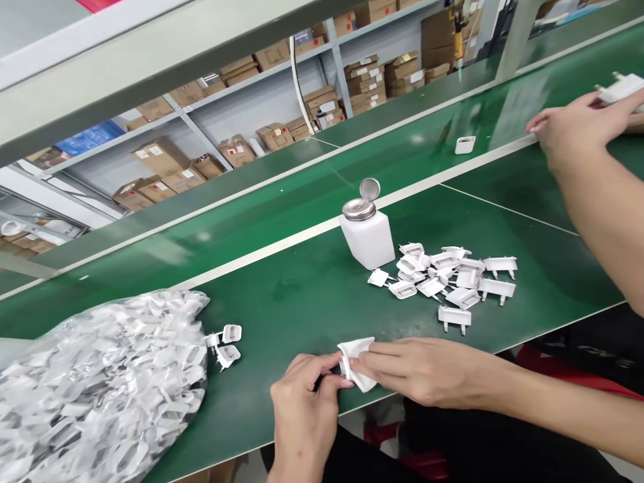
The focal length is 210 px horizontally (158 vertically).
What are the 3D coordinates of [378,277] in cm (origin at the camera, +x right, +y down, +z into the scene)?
(9.0, 7.7, 35.1)

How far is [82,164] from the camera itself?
2861 mm

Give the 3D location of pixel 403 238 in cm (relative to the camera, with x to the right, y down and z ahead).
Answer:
(15.6, -0.8, 42.3)

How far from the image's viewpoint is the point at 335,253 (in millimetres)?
427

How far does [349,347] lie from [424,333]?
0.10 meters

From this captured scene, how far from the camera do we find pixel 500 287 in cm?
29.7

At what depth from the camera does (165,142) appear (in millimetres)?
2618

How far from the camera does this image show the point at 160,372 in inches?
12.01

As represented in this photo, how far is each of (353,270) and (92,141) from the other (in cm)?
351.1

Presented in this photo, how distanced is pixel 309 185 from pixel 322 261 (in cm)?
40.2

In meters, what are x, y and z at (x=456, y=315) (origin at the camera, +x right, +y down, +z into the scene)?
(0.168, 0.123, 0.283)

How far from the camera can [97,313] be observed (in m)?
0.37

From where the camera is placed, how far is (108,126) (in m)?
2.07

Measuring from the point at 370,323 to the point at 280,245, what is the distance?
0.28 metres

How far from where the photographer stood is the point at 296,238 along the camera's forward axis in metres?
0.49

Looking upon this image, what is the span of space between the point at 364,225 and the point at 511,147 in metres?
0.52

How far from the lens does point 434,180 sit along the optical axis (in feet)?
1.68
